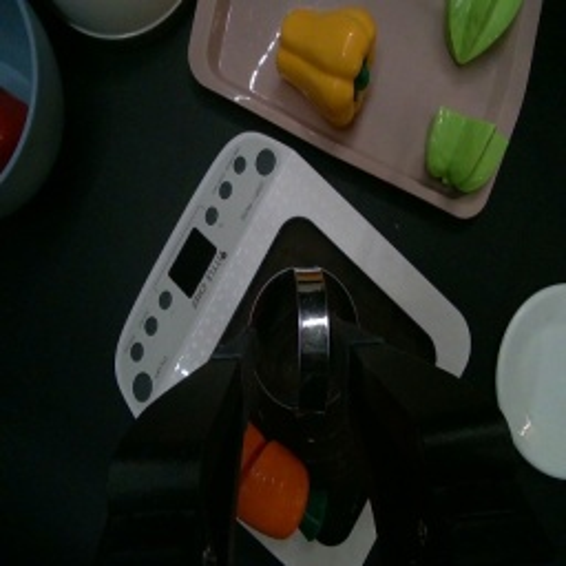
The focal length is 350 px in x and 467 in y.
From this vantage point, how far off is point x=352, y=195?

27.7 cm.

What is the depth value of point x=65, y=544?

27.5 cm.

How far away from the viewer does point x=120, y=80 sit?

27.7 cm.

